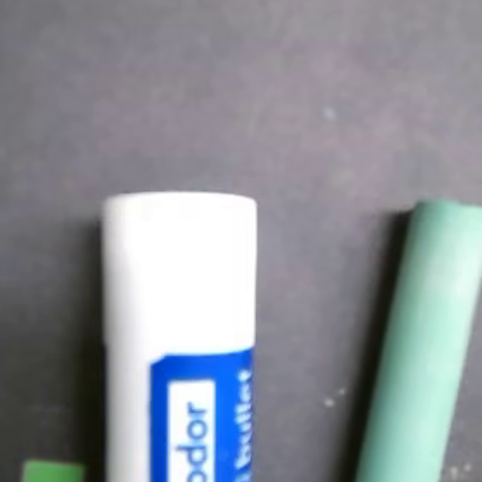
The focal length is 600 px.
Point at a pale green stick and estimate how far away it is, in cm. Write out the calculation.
Position in the image: (413, 406)
Edges: (367, 419), (447, 437)
Size in pixels = √((447 - 367)² + (437 - 419)²) = 82 px
Real size ≈ 1.0 cm
Depth = focal length · real size / size in pixels = 600 · 1.0 / 82 = 7.3 cm
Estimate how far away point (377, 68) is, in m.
0.083
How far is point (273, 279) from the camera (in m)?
0.083
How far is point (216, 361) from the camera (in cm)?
6.4
